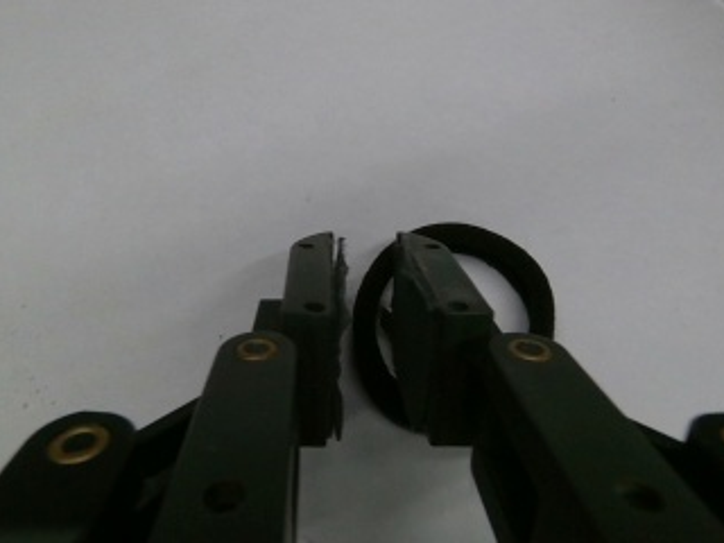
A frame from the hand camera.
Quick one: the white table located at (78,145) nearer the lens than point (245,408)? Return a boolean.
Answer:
false
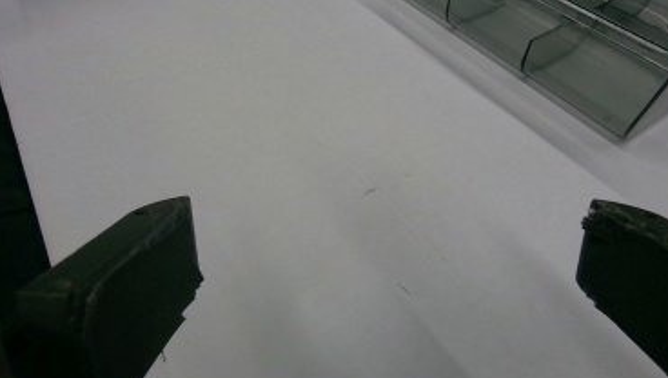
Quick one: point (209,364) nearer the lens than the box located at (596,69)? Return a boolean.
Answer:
true
